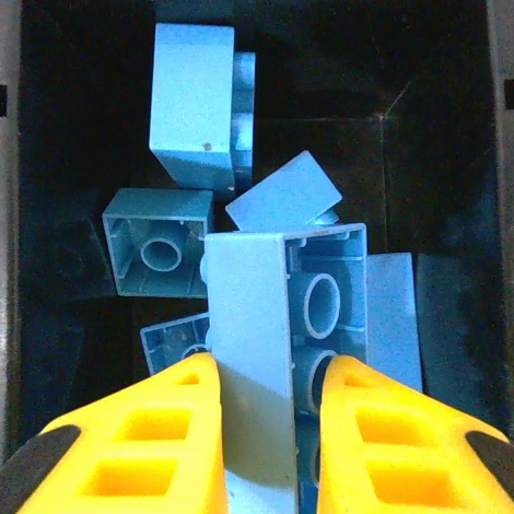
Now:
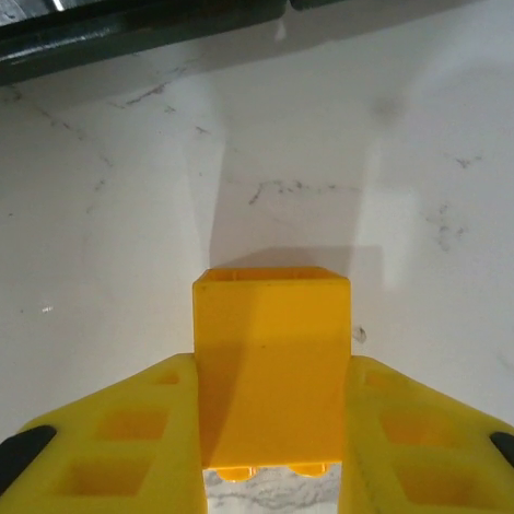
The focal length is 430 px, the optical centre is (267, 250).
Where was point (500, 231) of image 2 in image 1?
out of view
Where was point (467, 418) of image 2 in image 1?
on the gripper
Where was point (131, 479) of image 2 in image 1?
on the gripper
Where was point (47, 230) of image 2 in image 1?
out of view
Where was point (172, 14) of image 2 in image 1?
out of view
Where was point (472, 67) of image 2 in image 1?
out of view
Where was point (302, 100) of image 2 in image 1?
out of view
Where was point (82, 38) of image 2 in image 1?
out of view
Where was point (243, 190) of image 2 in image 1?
out of view
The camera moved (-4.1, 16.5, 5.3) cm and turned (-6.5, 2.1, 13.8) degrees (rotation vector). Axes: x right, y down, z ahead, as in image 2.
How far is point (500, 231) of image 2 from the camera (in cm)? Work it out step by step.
Match in image 1: out of view, so can't triangulate
Estimated depth ≈ 12.1 cm
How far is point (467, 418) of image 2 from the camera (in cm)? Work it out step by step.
Match in image 1: it moves with the camera, so can't triangulate
Estimated depth ≈ 6.7 cm
